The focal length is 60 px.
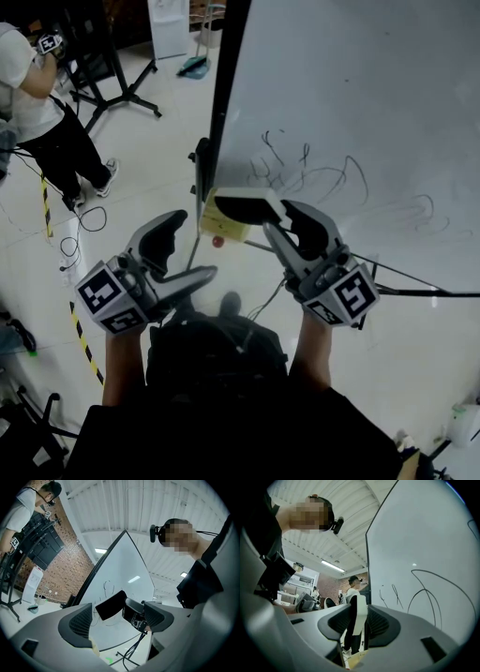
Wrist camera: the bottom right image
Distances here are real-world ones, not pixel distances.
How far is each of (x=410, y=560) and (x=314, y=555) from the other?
10.718 feet

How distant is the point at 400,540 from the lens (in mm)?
125

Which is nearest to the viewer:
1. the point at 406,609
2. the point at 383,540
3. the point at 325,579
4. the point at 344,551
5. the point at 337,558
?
the point at 406,609

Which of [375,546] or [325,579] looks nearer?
[375,546]

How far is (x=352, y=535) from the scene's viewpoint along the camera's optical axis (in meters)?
1.532

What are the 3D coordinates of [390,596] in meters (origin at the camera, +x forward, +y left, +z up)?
(0.142, -0.086, -0.060)

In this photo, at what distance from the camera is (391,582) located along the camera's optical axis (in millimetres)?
146

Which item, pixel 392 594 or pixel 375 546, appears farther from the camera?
pixel 375 546

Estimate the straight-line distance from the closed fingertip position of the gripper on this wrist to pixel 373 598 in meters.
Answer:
0.133

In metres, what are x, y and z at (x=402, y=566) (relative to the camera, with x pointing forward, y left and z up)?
(0.118, -0.106, 0.021)

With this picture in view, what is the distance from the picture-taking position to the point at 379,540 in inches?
8.75

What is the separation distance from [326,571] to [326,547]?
1.702m

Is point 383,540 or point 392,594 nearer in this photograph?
point 392,594

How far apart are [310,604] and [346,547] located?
2.090 meters

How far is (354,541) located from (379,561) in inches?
75.47

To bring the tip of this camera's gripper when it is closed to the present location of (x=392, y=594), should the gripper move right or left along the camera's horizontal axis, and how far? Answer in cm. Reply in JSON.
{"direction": "right", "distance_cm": 9.6}

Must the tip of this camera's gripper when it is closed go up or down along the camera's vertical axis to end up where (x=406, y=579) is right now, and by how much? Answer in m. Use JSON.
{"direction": "up", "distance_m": 0.045}

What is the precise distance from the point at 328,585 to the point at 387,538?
5.372 metres

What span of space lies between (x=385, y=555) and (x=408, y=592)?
0.142 m

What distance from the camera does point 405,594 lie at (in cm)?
10.2

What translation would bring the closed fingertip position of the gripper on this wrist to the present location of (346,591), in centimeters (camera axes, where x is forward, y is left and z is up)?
(318.9, 78.4, -89.7)

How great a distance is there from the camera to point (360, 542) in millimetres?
1784

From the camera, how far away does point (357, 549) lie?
2.078 m

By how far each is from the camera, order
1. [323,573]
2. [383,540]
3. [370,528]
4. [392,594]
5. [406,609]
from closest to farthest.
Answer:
[406,609]
[392,594]
[383,540]
[370,528]
[323,573]

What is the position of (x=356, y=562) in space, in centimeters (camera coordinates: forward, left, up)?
(289.5, 15.7, 68.5)

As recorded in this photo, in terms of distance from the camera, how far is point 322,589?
4.914m

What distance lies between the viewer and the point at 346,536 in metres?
1.575
